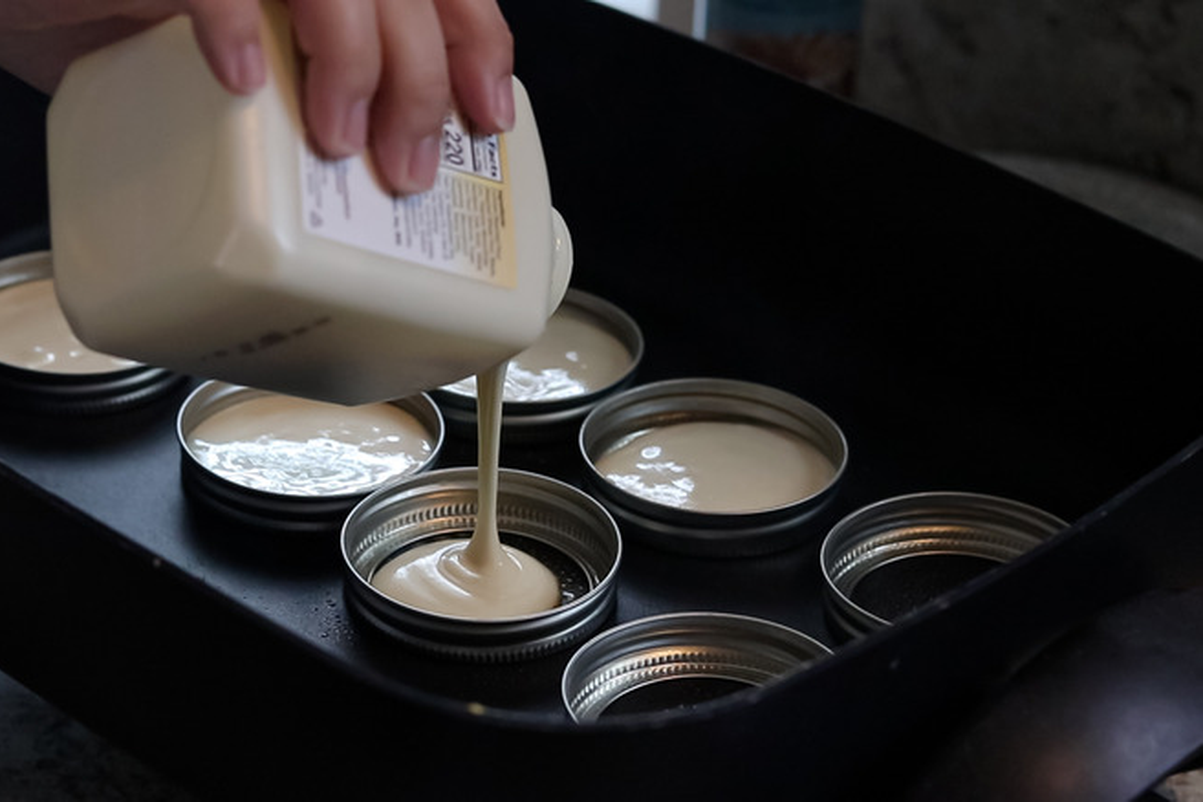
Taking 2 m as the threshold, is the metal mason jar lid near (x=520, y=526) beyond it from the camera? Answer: no
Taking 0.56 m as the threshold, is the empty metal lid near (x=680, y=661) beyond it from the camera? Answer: yes
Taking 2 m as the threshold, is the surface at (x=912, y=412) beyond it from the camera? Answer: no
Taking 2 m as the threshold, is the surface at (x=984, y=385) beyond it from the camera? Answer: no
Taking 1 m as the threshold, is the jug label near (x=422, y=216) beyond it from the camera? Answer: no
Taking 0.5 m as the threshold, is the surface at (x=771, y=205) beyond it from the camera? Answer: yes
